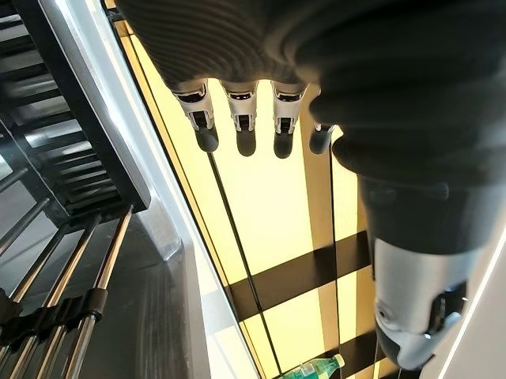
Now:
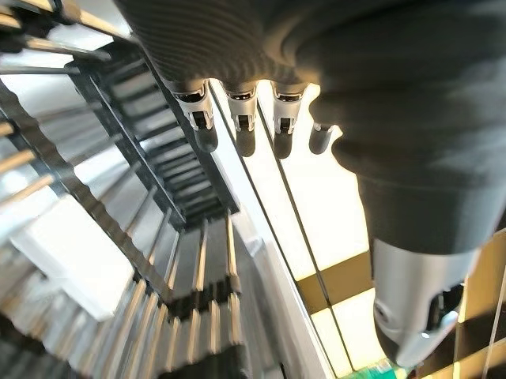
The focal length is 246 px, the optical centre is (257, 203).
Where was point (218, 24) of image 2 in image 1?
on the gripper
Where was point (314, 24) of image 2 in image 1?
on the gripper
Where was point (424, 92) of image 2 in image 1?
on the gripper
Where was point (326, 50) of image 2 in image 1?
on the gripper
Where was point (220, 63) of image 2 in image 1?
on the gripper
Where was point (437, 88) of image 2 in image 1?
on the gripper
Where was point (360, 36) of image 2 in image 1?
on the gripper
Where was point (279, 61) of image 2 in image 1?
on the gripper
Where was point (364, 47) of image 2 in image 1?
on the gripper
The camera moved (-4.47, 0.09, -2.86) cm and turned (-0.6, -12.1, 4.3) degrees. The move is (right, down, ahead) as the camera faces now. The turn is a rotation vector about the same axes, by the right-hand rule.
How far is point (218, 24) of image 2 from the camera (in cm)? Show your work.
In image 1: it moves with the camera, so can't triangulate
Depth ≈ 5.8 cm
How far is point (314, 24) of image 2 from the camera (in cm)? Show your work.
In image 1: it moves with the camera, so can't triangulate
Depth ≈ 4.7 cm
